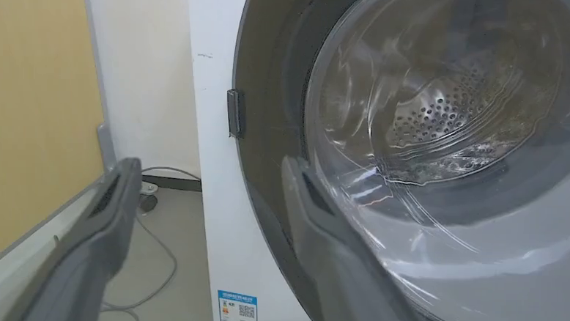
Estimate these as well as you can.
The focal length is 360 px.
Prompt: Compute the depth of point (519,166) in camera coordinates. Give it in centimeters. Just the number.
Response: 48.0

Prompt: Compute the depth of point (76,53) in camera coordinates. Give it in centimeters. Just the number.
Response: 92.8

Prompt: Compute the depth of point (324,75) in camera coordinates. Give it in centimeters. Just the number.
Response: 43.4

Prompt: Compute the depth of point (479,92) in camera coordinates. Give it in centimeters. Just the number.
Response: 45.6

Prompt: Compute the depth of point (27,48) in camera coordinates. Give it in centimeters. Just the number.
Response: 76.5

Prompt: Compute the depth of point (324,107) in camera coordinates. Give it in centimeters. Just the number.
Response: 46.2

